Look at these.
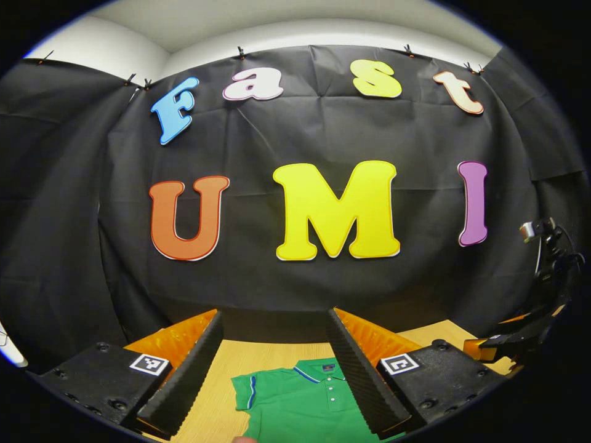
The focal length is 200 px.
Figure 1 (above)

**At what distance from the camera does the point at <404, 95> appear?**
~460 millimeters

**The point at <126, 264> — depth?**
~456 millimeters

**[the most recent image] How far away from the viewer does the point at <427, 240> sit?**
~460 millimeters

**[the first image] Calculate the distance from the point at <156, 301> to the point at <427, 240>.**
~853 millimeters

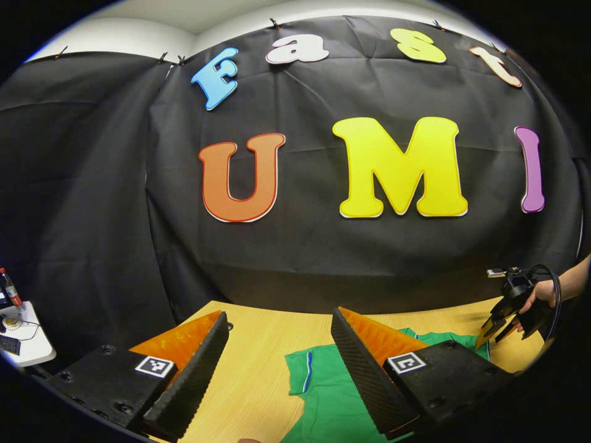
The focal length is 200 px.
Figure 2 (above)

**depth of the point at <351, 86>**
~384 millimeters

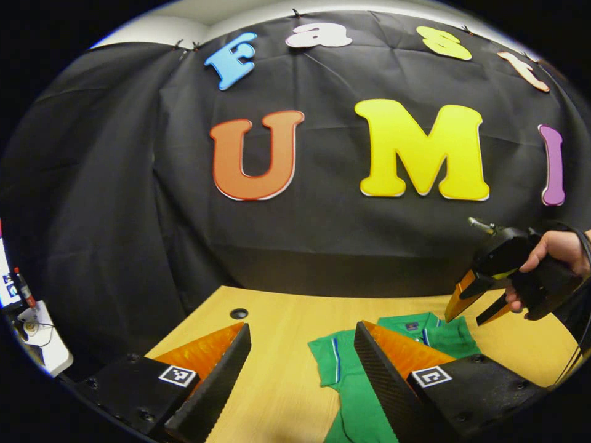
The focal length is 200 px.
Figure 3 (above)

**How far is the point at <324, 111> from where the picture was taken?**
~420 millimeters

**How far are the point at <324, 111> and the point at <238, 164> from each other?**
~278 millimeters

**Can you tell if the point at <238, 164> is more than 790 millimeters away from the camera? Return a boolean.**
false

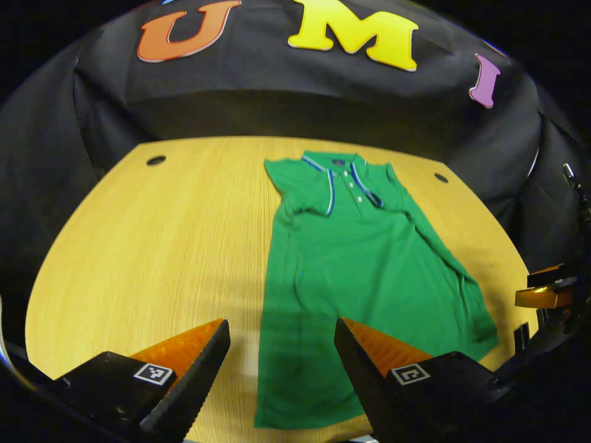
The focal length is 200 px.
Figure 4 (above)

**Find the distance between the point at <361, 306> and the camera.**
~212 millimeters

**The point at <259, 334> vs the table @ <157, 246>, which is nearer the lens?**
the point at <259, 334>

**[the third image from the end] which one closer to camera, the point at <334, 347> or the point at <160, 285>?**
the point at <334, 347>

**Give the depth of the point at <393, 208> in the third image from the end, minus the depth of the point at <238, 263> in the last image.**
164 millimeters

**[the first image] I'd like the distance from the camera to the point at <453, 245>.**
~428 millimeters

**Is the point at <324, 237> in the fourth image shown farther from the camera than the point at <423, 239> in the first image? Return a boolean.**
false

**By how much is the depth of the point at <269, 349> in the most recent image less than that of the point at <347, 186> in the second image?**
264 millimeters

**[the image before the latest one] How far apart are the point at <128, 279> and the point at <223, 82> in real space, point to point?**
~755 millimeters

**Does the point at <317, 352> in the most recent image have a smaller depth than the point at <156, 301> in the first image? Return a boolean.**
true

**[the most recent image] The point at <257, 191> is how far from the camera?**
~339 millimeters

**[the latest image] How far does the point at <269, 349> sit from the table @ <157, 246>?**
~221 millimeters

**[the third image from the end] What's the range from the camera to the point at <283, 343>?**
~371 millimeters

